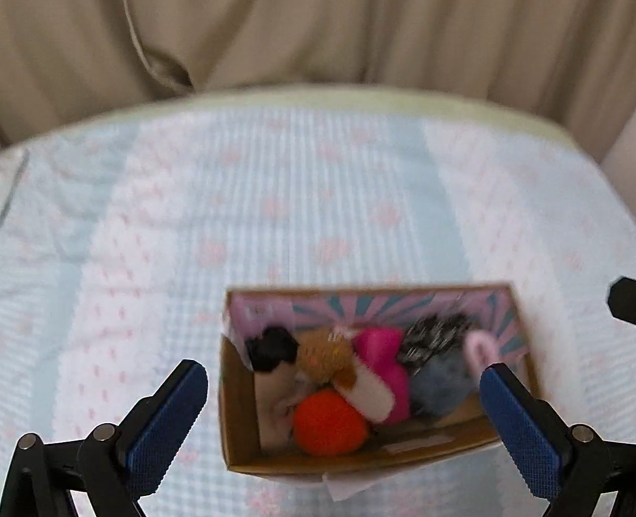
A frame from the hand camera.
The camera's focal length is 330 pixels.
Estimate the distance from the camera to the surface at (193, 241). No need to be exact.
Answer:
18 in
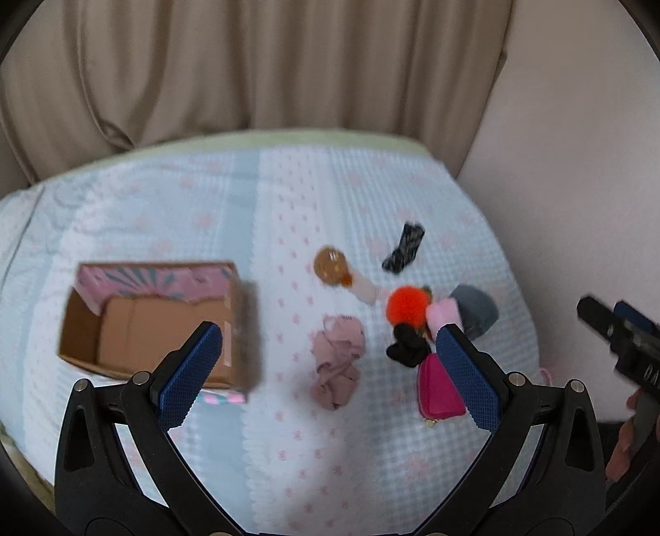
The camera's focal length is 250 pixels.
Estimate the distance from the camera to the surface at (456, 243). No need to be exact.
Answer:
20 in
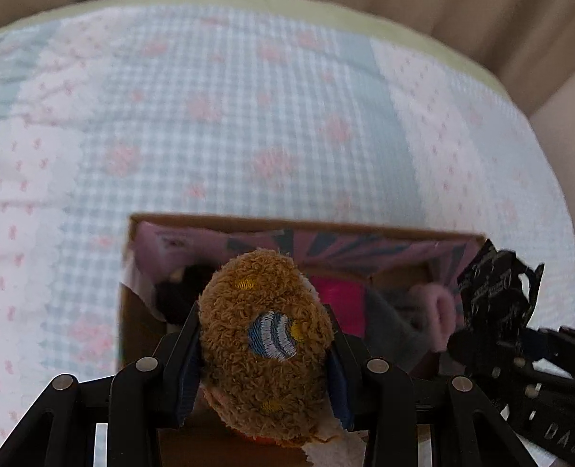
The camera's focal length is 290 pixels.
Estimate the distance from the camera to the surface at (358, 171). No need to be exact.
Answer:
14 in
